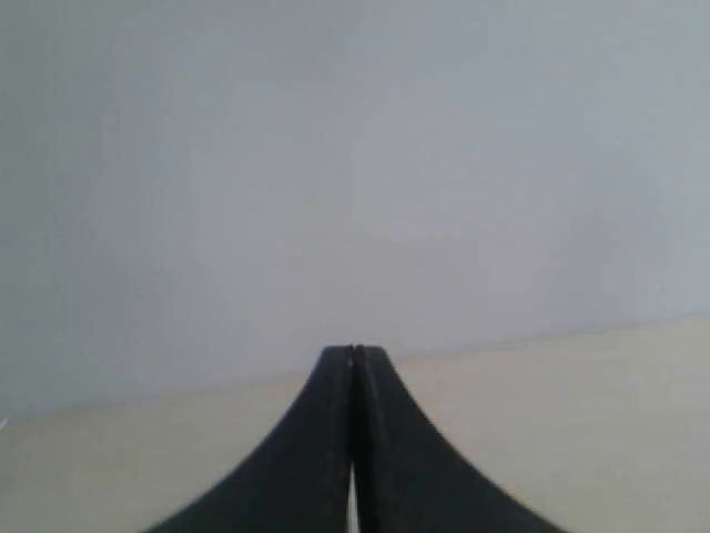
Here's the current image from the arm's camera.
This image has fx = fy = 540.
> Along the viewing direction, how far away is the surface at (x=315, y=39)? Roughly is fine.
57 cm
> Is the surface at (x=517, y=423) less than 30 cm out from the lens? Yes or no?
No
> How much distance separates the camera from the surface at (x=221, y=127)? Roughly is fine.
59 cm
